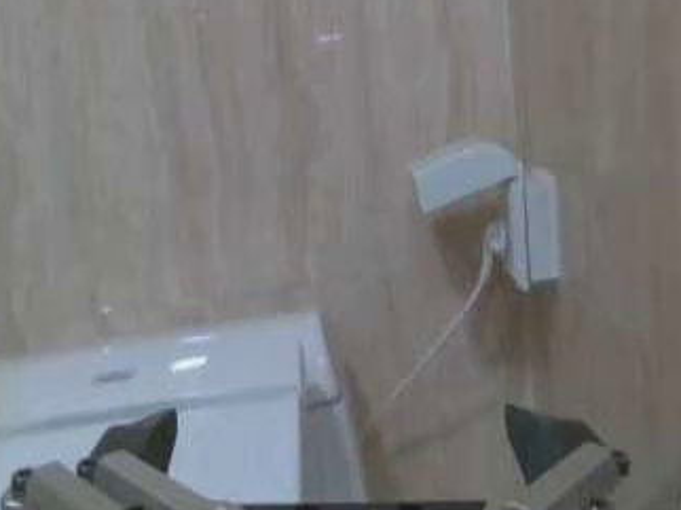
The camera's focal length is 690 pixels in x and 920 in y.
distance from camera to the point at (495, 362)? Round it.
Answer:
Estimated at 0.89 metres.
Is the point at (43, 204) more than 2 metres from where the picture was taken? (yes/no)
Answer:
no
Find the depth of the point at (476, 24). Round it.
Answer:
Approximately 0.84 metres.
